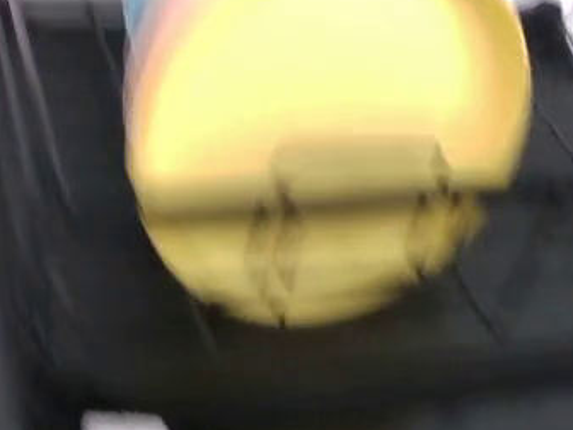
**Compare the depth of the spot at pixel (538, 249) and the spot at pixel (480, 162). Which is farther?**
The spot at pixel (538, 249).

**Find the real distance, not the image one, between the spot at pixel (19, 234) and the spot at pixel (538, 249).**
0.313 metres.

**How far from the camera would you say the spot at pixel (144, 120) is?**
0.468 metres.

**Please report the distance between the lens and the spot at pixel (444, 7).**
0.485 metres.

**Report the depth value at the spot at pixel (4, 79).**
0.627 metres.

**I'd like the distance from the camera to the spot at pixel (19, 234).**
0.539 metres.

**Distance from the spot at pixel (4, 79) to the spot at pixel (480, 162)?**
0.284 metres.

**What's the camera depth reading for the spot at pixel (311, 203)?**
0.491 metres.

